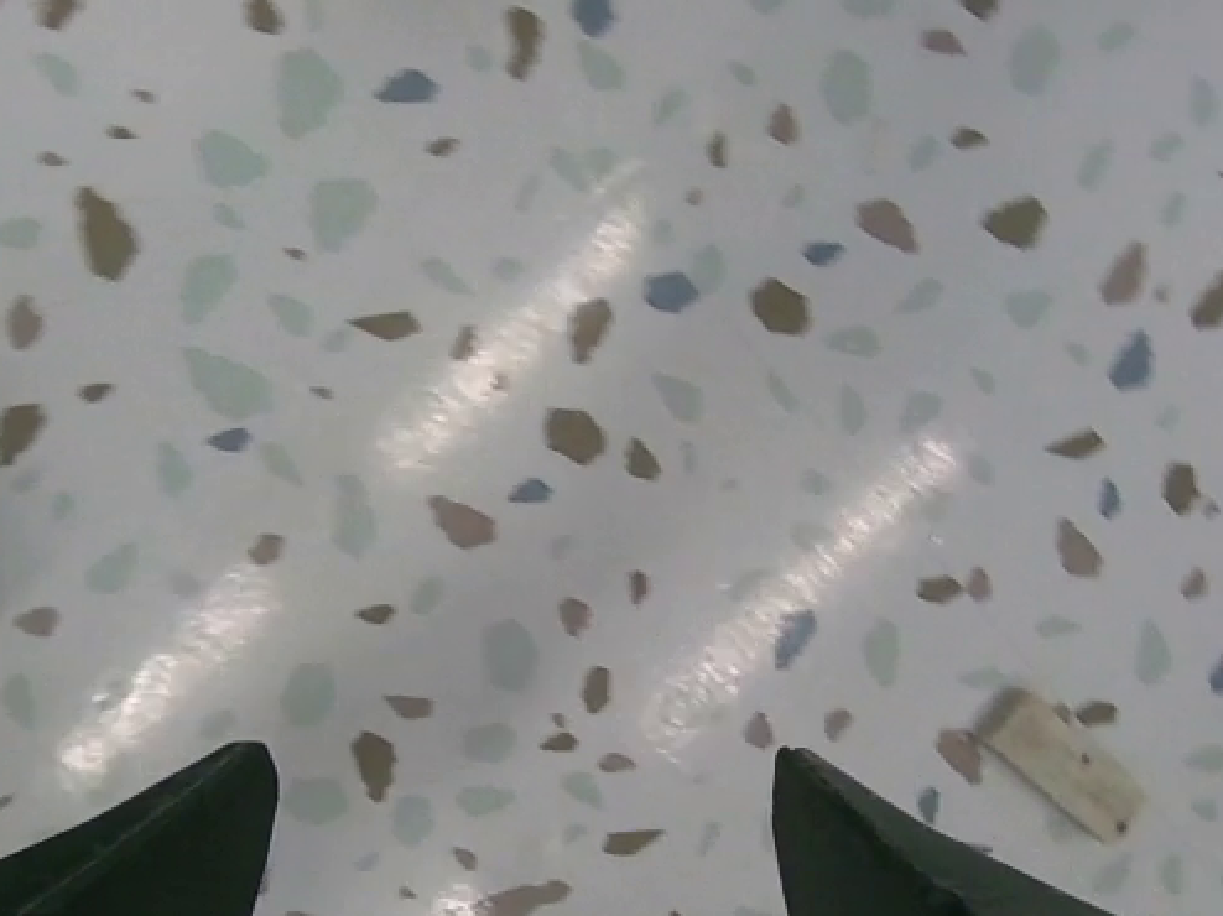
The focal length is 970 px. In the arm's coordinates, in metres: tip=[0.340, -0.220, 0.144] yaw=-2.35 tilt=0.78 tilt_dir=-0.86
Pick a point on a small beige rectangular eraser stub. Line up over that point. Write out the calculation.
Small beige rectangular eraser stub: at (1021, 729)
Where the gripper would land: (502, 653)
Gap right in the image ≈ 0.155 m
Gap up in the image ≈ -0.023 m
Image right, in the arm's axes = (cos(yaw), sin(yaw)) = (cos(-2.35), sin(-2.35)) = (-0.703, -0.711)
Image up, in the arm's axes = (-sin(yaw), cos(yaw)) = (0.711, -0.703)
Move = gap right × image right + gap up × image up = 0.155 × (-0.703, -0.711) + (-0.023) × (0.711, -0.703) = (-0.125, -0.094) m
Goal = tip + move = (0.340, -0.220) + (-0.125, -0.094) = (0.215, -0.314) m
Distance to move = √((-0.125)² + (-0.094)²) = 0.156 m
Lined up already (within 0.02 m)? 0.156 ≥ 0.02, so no
